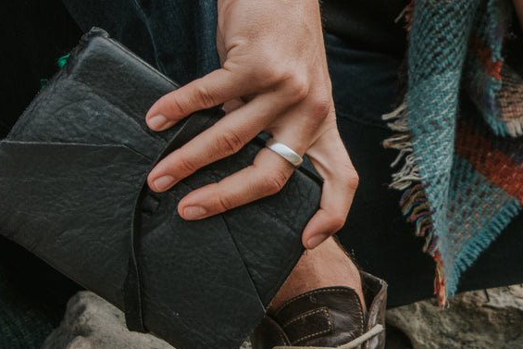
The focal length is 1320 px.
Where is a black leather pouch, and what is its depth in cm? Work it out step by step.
Position in the image: (131, 222)
Edges: (23, 112), (266, 305)
Apparent span = √((266 - 23)² + (305 - 112)²) = 310 px
Real span ≈ 17.5 cm
Depth = focal length · real span / apparent span = 1320 · 17.5 / 310 = 74.5 cm
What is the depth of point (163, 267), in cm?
74.1
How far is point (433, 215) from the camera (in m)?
0.941
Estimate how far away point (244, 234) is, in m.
0.741
